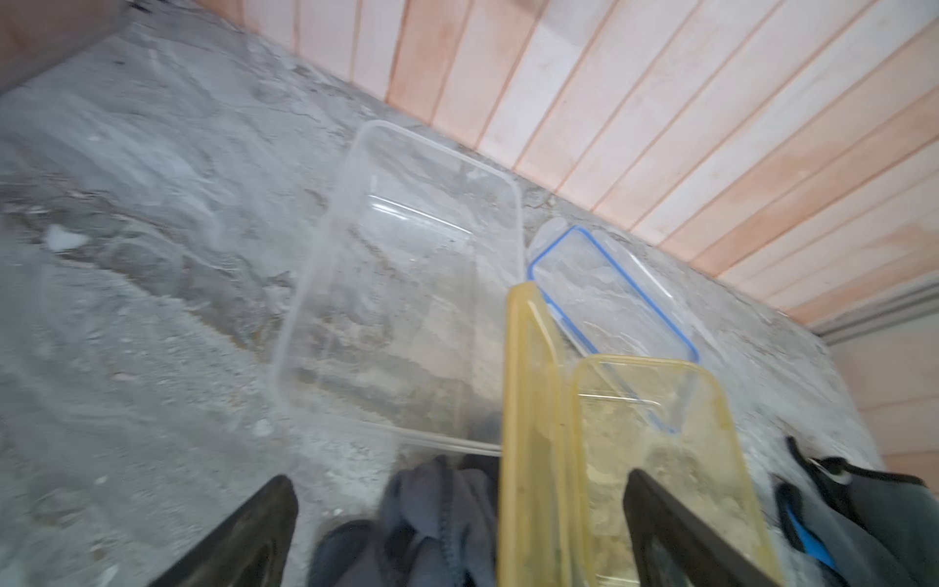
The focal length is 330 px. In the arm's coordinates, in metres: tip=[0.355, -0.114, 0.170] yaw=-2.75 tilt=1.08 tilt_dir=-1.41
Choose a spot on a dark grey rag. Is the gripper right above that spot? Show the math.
Dark grey rag: pixel (428, 543)
Spot straight below the gripper: (367, 508)
Offset right in the image ≈ 0.033 m
Offset up in the image ≈ -0.018 m
Image right, in the arm's axes = (cos(yaw), sin(yaw)) = (cos(-2.75), sin(-2.75)) = (-0.924, -0.382)
Image up, in the arm's axes = (-sin(yaw), cos(yaw)) = (0.382, -0.924)
Move = offset right × image right + offset up × image up = 0.033 × (-0.924, -0.382) + (-0.018) × (0.382, -0.924) = (-0.037, 0.004) m
Target = tip + move = (0.355, -0.114) + (-0.037, 0.004) = (0.318, -0.110) m
Length of the move = √((-0.037)² + 0.004²) = 0.037 m
Lined up (within 0.02 m)? 0.037 ≥ 0.02, so no
